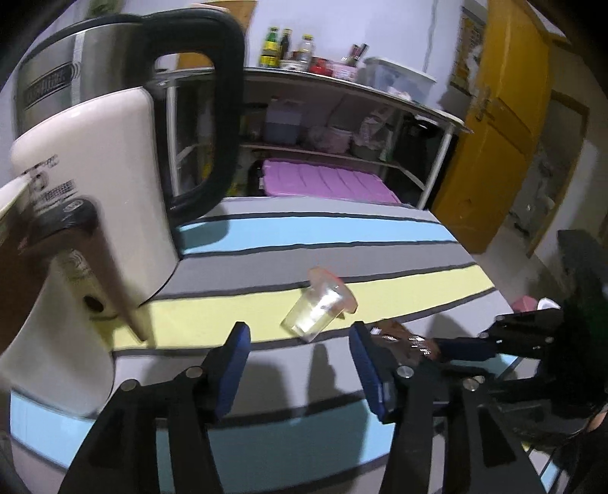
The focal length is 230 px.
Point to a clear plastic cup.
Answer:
(317, 304)

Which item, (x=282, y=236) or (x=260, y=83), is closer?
(x=282, y=236)

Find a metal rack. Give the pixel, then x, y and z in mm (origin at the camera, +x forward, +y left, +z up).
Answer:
(377, 95), at (610, -260, 581)

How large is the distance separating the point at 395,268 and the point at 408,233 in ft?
0.28

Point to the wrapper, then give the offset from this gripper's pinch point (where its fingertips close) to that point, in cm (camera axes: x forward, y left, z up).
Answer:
(402,336), offset (2.0, -7.3, -1.6)

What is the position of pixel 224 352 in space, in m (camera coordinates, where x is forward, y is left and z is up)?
(0.089, 0.032, -0.036)

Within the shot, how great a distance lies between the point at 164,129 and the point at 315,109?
106.0 cm

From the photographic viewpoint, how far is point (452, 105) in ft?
3.07

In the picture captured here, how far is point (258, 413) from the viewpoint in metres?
0.12

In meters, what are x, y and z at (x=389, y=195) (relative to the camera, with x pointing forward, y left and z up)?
(0.875, -0.358, 0.285)

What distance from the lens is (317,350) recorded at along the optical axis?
0.16 m

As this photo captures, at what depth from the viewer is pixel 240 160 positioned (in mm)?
1014

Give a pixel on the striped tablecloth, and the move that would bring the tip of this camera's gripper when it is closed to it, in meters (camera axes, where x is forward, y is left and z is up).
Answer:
(342, 235), offset (0.134, -0.047, 0.069)

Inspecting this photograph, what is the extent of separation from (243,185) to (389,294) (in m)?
1.04

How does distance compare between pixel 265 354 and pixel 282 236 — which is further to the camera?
pixel 282 236

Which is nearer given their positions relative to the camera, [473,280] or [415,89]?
[473,280]

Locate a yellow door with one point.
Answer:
(494, 133)

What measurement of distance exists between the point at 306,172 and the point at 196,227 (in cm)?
74.3

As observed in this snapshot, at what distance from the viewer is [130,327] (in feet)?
0.34

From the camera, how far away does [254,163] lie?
1.02m

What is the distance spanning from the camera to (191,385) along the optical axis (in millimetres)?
67

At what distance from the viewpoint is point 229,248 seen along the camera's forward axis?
22.1 centimetres
